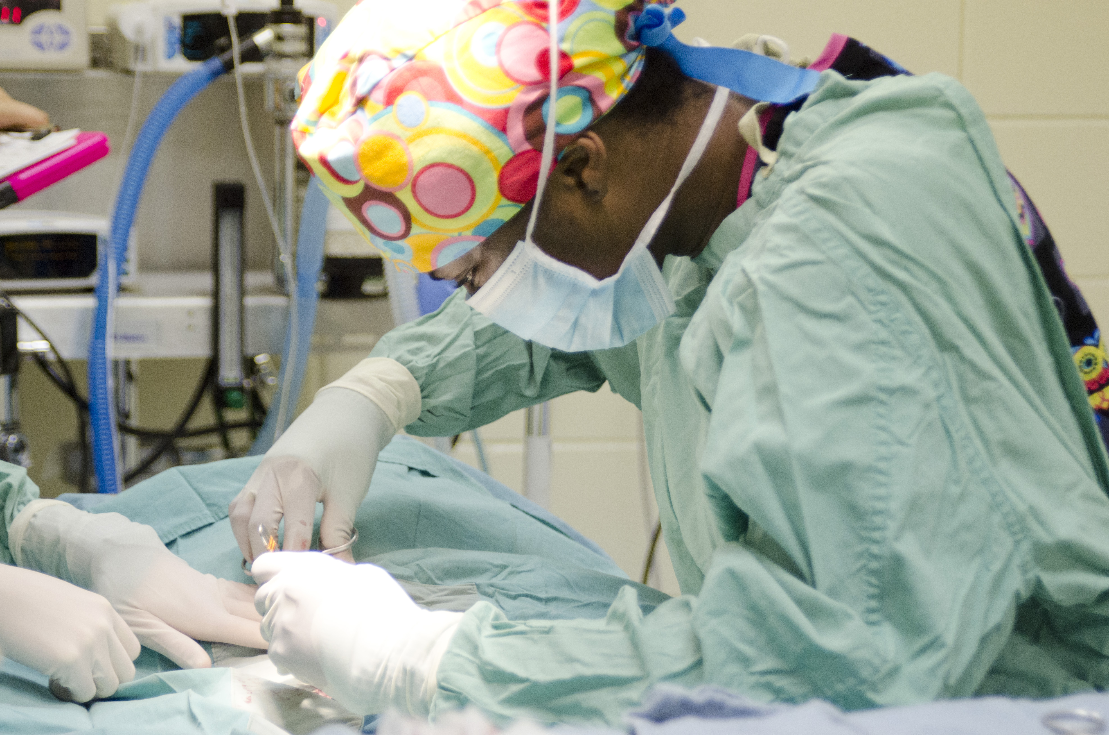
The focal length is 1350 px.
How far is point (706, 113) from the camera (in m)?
0.940
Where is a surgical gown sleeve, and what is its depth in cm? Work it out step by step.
Location: (479, 370)
Edge pixels: (370, 354), (603, 381)
Span in pixels = √((603 − 370)² + (381 − 354)²) = 235 px
True span ≈ 20.7 cm
Distance = focal length × true span ÷ span in pixels = 1350 × 20.7 ÷ 235 = 118.9 cm
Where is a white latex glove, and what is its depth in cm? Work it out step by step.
Location: (136, 579)
Edge pixels: (17, 516), (263, 647)
Span in pixels = √((263 − 17)² + (647 − 516)²) = 279 px
True span ≈ 19.8 cm
Distance = focal length × true span ÷ span in pixels = 1350 × 19.8 ÷ 279 = 95.8 cm
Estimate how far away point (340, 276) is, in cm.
135.3
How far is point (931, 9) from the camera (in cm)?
160.6
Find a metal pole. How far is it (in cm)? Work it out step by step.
Location: (537, 454)
Edge pixels: (537, 405), (538, 504)
Span in pixels = √((538 − 537)² + (504 − 405)²) = 99 px
True span ≈ 10.3 cm
Distance = focal length × true span ÷ span in pixels = 1350 × 10.3 ÷ 99 = 140.5 cm
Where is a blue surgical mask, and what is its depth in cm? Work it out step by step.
Location: (576, 291)
Edge pixels: (518, 335), (726, 100)
Span in pixels = √((726 − 518)² + (335 − 100)²) = 314 px
True span ≈ 22.5 cm
Distance = focal length × true span ÷ span in pixels = 1350 × 22.5 ÷ 314 = 96.7 cm
